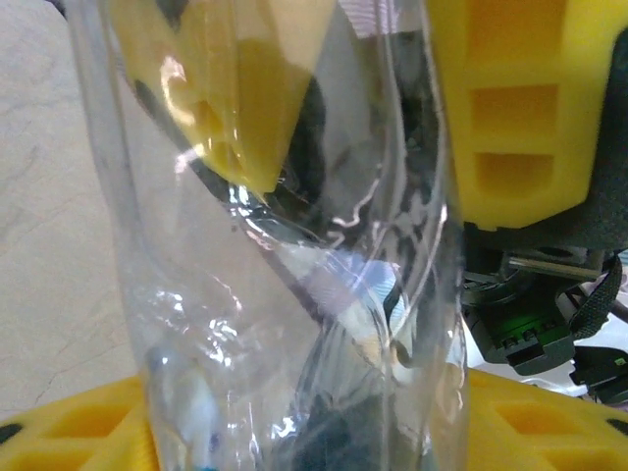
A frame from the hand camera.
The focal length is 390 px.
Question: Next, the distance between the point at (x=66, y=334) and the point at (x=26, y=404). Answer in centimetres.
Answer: 6.8

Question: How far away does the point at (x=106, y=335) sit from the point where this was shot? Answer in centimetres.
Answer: 38.3

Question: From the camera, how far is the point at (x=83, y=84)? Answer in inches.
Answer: 21.5

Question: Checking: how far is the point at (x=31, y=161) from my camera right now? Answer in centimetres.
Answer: 42.5

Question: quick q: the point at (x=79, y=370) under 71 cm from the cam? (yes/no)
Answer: yes

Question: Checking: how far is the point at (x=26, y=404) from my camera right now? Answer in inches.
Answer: 11.8

